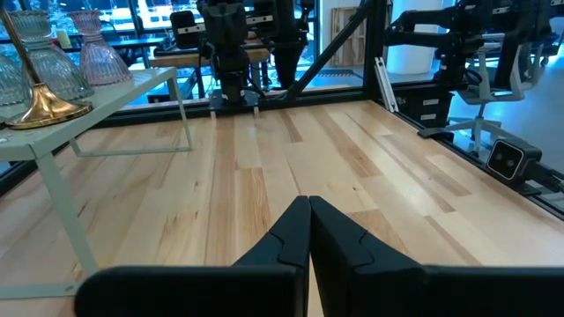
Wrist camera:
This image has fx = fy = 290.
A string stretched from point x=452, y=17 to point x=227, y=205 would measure 0.75 m.
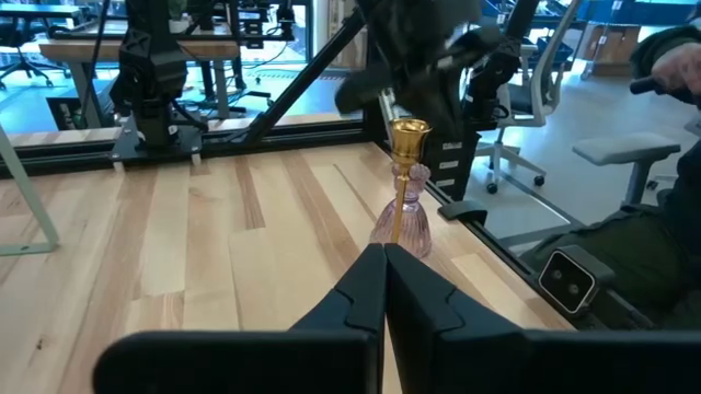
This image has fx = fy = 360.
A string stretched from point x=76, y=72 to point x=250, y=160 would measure 1.50 m.
